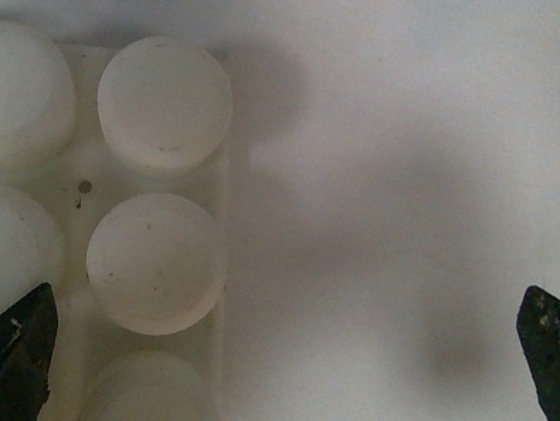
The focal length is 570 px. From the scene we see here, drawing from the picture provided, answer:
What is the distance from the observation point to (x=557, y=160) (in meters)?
0.149

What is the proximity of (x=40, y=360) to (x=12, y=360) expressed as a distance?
0.039ft

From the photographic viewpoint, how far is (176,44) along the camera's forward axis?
103 mm

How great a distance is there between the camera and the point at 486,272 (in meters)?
0.142

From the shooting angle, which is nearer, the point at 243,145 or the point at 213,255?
the point at 213,255

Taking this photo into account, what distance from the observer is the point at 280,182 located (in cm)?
13.4

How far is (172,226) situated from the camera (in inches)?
3.95

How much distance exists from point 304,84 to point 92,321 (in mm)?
73

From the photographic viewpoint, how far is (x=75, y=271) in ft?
0.360

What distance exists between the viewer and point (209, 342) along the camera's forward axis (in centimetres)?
11.6

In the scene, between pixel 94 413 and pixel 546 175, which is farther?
pixel 546 175

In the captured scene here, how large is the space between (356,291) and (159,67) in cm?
6.9

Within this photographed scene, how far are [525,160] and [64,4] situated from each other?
0.120 m

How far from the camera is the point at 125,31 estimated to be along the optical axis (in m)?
0.129

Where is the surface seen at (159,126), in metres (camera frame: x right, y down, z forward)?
(-0.022, -0.015, 0.102)

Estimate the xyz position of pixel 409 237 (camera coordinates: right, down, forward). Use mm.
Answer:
(30, 6, 139)

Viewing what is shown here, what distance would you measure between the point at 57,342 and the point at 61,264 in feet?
0.056

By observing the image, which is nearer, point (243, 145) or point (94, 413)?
point (94, 413)

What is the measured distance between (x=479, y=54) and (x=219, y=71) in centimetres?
7.7

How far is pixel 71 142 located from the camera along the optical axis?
0.364 ft

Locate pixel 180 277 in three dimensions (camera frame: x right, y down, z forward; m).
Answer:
(-0.018, 0.012, 0.099)
